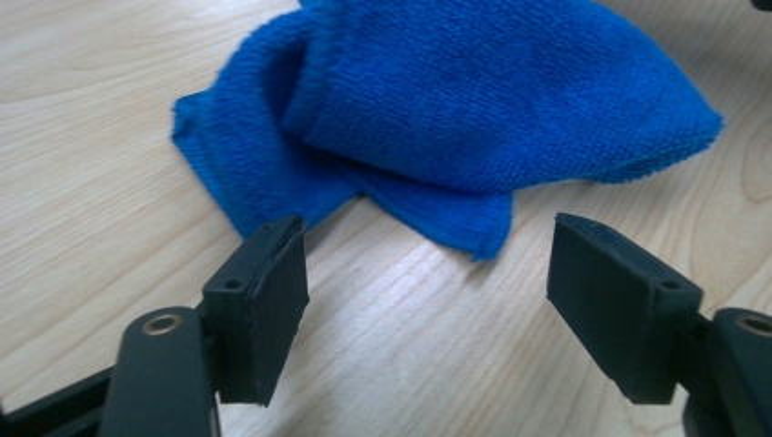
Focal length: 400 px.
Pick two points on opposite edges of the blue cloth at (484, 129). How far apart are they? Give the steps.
Physical size ≈ 18.1 cm
Endpoints: (175, 129), (720, 129)
Size in the image = 720 - 175 = 545 px
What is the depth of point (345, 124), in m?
0.12
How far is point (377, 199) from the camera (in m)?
0.14
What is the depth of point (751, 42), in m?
0.19
